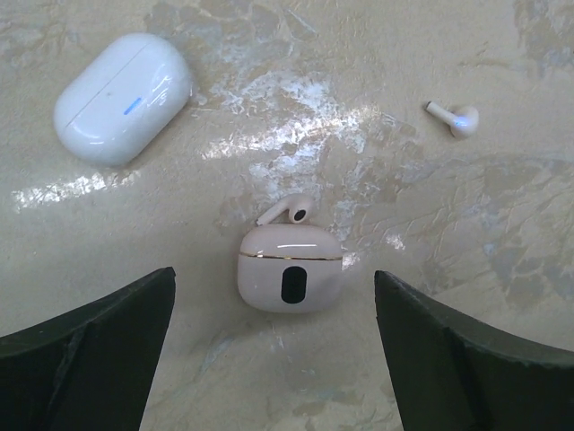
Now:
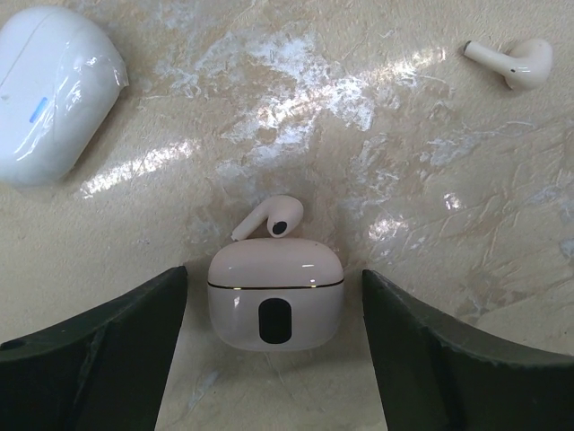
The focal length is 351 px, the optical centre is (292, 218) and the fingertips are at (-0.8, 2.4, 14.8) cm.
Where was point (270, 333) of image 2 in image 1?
[288, 294]
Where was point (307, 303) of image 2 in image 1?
[319, 271]
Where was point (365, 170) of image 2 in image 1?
[357, 181]
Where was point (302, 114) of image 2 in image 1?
[316, 136]
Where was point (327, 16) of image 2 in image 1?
[339, 71]
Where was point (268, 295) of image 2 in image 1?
[290, 263]
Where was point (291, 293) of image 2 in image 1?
[308, 263]
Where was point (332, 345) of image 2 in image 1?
[326, 313]
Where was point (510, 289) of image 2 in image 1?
[451, 277]
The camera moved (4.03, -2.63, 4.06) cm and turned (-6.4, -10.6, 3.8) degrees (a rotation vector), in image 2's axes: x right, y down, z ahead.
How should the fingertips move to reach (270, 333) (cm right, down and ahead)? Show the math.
In image 1: (288, 294)
Lens distortion: small
With the camera's turn undone = (288, 294) rotated by (6.4, 10.6, -3.8) degrees = (357, 253)
Parallax in x = 357 − 270 = 87 px
Pixels from centre = 357 − 292 = 65 px
Depth = (focal length × move right − pixels from centre × move ahead) ÷ parallax = (351 × 4.03 − 65 × 4.06) ÷ 87 = (1414.53 − 263.9) ÷ 87 = 1150.63 ÷ 87 = 13.2 cm
Right of the camera = (x − centre x) × depth ÷ focal length = (270 − 292) × 13.2 ÷ 351 = -0.8 cm
Down from the camera = (y − centre y) × depth ÷ focal length = (333 − 218) × 13.2 ÷ 351 = 4.3 cm
From the fingertips = (right, down, depth) − fingertips = (-0.8, 4.3, 13.2) − (-0.8, 2.4, 14.8) = (0.0, 1.9, -1.6) cm
Would the fingertips close on that exact spot? maybe
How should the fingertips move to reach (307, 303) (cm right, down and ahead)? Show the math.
In image 1: (319, 271)
Lens distortion: small
With the camera's turn undone = (319, 271) rotated by (6.4, 10.6, -3.8) degrees = (388, 228)
Parallax in x = 388 − 307 = 81 px
Pixels from centre = 388 − 292 = 96 px
Depth = (focal length × move right − pixels from centre × move ahead) ÷ parallax = (351 × 4.03 − 96 × 4.06) ÷ 81 = (1414.53 − 389.76) ÷ 81 = 1024.77 ÷ 81 = 12.7 cm
Right of the camera = (x − centre x) × depth ÷ focal length = (307 − 292) × 12.7 ÷ 351 = 0.5 cm
Down from the camera = (y − centre y) × depth ÷ focal length = (303 − 218) × 12.7 ÷ 351 = 3.1 cm
From the fingertips = (right, down, depth) − fingertips = (0.5, 3.1, 12.7) − (-0.8, 2.4, 14.8) = (1.3, 0.7, -2.1) cm
Would the fingertips close on that exact spot? maybe
